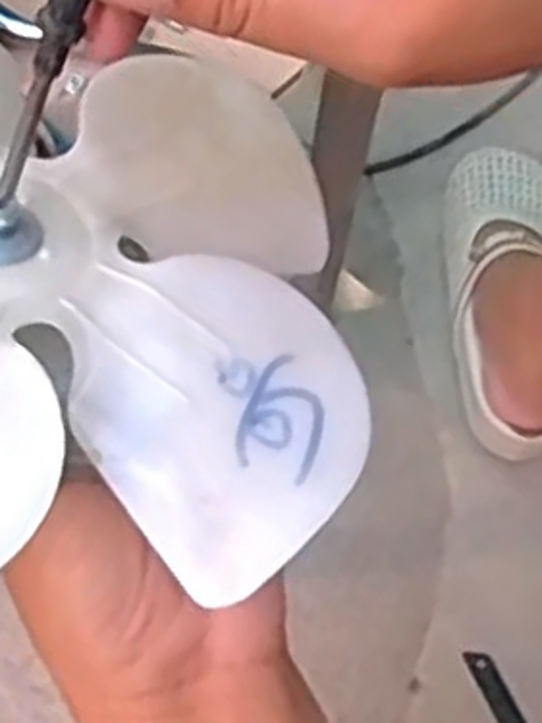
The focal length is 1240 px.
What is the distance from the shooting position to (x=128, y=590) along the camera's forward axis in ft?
0.958

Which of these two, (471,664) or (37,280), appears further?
(471,664)

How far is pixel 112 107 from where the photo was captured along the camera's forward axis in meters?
0.312

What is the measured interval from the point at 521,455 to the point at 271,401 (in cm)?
65.8

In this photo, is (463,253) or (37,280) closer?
(37,280)

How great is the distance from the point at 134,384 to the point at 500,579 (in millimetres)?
673

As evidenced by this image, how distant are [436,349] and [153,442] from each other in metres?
0.712

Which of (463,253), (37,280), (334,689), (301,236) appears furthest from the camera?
(463,253)

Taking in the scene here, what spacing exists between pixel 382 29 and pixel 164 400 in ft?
0.301

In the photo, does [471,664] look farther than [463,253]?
No

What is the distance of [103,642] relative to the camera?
0.953ft

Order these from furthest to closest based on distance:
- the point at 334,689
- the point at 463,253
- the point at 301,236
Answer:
the point at 463,253, the point at 334,689, the point at 301,236

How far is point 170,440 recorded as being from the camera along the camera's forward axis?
0.893 ft

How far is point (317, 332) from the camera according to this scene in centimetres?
29.0

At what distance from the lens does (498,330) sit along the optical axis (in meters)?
0.857

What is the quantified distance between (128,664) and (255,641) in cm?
3.5

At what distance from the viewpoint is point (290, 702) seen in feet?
1.020

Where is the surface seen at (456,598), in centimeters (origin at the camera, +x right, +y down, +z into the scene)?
(12.9, 16.6, 89.2)

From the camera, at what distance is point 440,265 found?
38.19 inches

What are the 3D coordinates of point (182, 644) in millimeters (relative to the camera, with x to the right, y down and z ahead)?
(-21, 68, 300)

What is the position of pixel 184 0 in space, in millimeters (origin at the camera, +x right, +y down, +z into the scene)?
(-17, -71, 240)

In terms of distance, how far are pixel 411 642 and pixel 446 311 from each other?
0.826 ft

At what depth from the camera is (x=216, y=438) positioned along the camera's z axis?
274 millimetres
